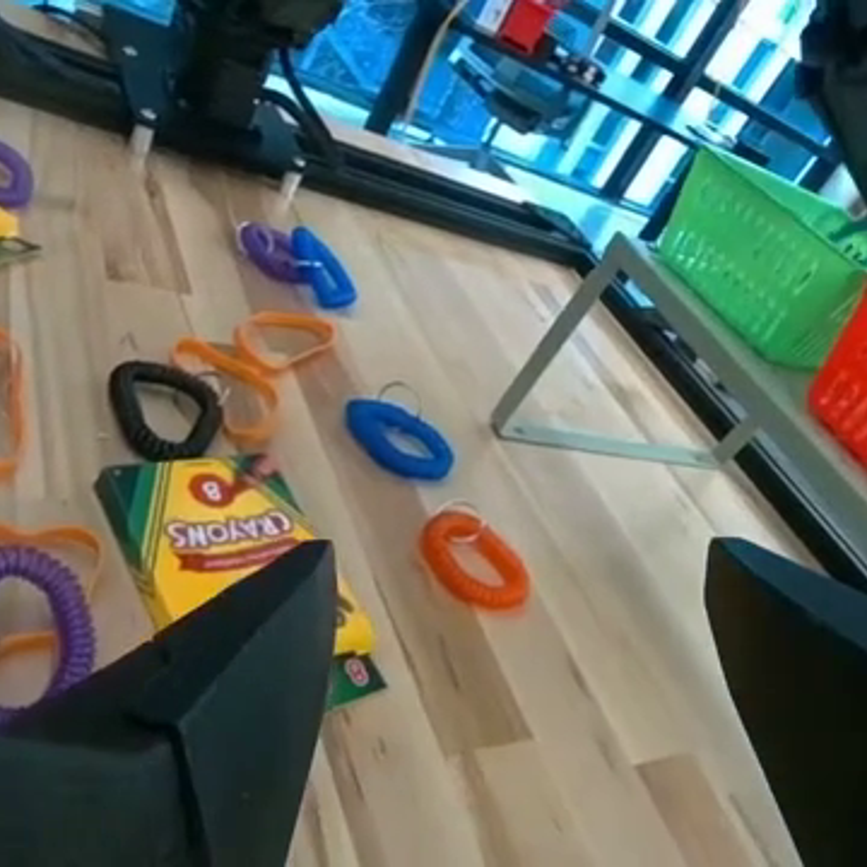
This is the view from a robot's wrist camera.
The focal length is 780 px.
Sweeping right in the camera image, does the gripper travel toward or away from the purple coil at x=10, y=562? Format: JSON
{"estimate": "away from"}
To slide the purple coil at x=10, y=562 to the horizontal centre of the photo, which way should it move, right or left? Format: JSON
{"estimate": "right"}
